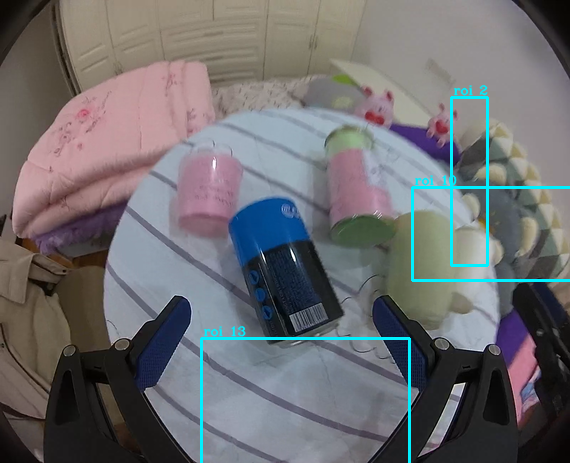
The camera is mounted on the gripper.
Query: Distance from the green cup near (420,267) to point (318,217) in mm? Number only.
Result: 121
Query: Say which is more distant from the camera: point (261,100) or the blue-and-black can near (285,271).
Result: point (261,100)
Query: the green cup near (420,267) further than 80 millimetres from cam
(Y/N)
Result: Y
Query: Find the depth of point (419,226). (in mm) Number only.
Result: 174
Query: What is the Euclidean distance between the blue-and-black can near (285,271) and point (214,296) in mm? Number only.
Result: 82
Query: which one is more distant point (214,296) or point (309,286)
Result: point (214,296)
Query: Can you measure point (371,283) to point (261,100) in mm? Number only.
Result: 1198
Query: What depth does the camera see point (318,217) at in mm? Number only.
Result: 238
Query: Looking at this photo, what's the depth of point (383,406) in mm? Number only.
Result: 147
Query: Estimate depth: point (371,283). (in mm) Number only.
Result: 209
